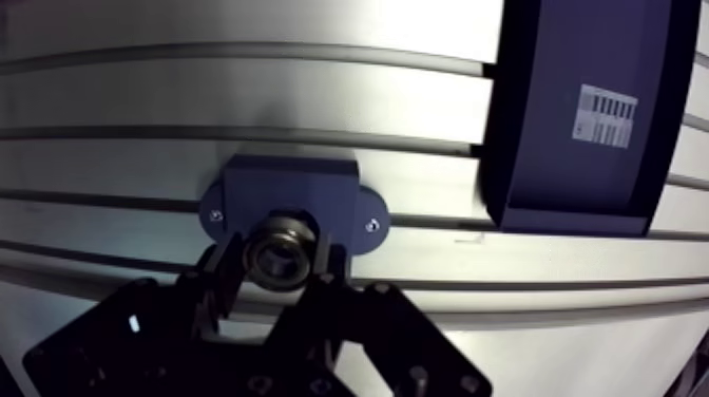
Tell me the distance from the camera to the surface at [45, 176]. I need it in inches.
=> 9
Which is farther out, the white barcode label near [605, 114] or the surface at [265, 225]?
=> white barcode label near [605, 114]
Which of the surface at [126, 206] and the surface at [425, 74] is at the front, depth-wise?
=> surface at [425, 74]
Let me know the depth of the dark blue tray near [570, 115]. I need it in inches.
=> 9
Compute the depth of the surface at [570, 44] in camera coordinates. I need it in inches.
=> 8
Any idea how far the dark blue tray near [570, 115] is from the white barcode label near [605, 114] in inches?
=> 1
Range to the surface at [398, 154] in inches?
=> 9
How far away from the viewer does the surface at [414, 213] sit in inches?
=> 10
